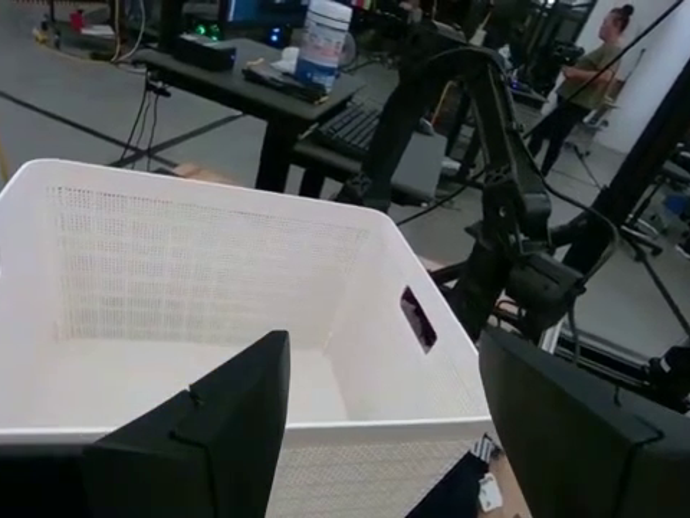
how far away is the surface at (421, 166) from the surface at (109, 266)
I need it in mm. 962 mm.
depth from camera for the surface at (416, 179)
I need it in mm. 1185 mm.
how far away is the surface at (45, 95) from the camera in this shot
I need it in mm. 3394 mm.
